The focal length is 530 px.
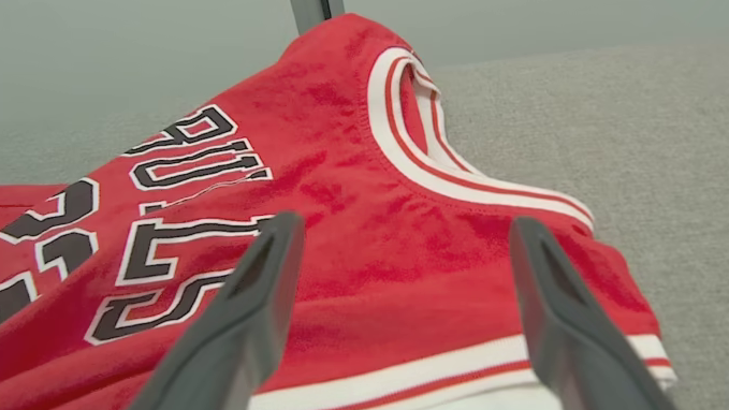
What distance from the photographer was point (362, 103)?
27.8cm

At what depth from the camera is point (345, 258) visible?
0.711ft

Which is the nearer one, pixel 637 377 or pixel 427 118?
pixel 637 377

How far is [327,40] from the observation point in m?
0.298

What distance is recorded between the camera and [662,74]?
0.332 metres

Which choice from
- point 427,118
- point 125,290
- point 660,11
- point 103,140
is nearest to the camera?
point 125,290

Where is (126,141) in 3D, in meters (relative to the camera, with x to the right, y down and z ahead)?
(-0.163, -0.044, 0.377)

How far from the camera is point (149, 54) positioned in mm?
719

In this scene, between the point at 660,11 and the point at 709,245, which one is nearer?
the point at 709,245

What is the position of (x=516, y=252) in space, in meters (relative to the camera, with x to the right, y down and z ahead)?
(0.029, 0.009, 0.099)

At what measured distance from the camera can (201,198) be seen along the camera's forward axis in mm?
242

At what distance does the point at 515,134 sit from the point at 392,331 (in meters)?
0.155

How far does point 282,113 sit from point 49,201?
11.8 cm

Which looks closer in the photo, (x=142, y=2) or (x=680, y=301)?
(x=680, y=301)

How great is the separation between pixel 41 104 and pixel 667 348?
2.782 feet

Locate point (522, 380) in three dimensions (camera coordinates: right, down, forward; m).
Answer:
(0.051, 0.057, 0.167)

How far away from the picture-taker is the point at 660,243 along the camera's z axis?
21.3 cm

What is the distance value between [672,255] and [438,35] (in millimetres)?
520

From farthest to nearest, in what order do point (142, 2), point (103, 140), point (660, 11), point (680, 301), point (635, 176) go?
point (142, 2) > point (660, 11) > point (103, 140) > point (635, 176) > point (680, 301)

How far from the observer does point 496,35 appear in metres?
0.658

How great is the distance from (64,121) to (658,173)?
1.408ft

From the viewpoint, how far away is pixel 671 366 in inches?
6.71
